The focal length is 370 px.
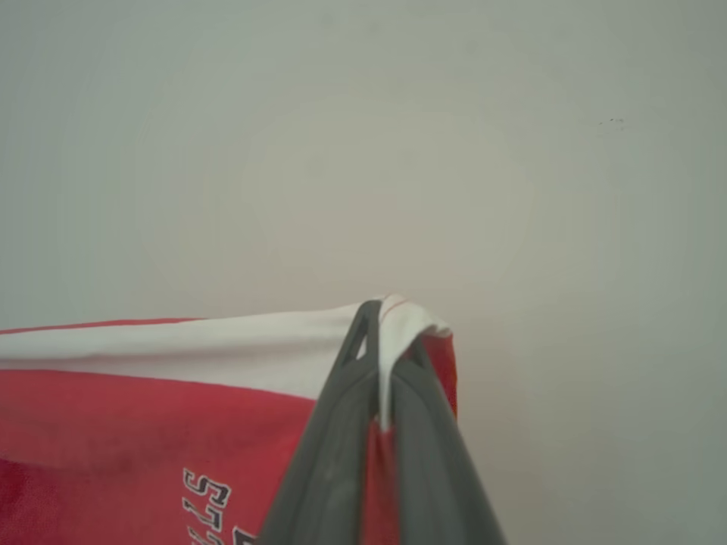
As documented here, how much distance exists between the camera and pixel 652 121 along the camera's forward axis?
273 millimetres

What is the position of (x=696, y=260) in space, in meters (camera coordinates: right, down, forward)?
(0.263, -0.010, 0.269)

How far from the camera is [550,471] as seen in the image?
0.342m

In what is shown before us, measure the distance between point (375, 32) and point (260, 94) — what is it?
0.405 feet

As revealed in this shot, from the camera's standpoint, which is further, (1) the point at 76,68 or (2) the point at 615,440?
(1) the point at 76,68

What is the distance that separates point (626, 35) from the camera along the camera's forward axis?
27.3 cm

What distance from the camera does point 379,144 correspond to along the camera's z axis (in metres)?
0.358

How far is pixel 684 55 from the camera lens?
259 millimetres

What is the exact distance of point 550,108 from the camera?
0.300m

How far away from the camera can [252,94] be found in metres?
0.387

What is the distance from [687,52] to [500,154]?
0.149 meters

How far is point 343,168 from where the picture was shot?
0.378m

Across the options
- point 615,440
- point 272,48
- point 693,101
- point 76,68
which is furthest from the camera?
point 76,68

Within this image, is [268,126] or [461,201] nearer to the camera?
[461,201]

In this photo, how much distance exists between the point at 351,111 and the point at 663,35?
254 mm

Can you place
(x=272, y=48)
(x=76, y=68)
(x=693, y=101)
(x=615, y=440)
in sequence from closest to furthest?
(x=693, y=101)
(x=615, y=440)
(x=272, y=48)
(x=76, y=68)

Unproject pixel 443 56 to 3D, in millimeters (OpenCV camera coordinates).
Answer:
(69, -185, 326)

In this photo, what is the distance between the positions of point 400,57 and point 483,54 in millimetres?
71

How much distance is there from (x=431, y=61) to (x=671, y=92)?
190mm

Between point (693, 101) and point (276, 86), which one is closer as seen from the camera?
point (693, 101)

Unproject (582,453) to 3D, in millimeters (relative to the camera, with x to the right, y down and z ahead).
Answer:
(214, 177, 332)

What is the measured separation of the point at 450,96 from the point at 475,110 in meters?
0.025

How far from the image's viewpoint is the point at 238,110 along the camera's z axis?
1.301 ft
